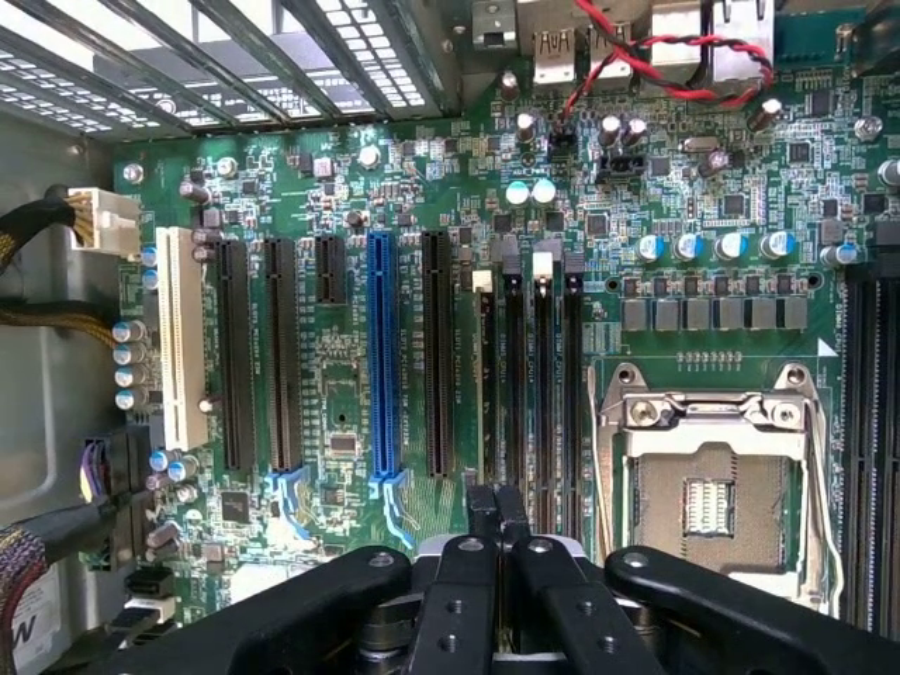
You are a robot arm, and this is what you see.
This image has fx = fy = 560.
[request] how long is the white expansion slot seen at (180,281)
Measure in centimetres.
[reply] About 8cm
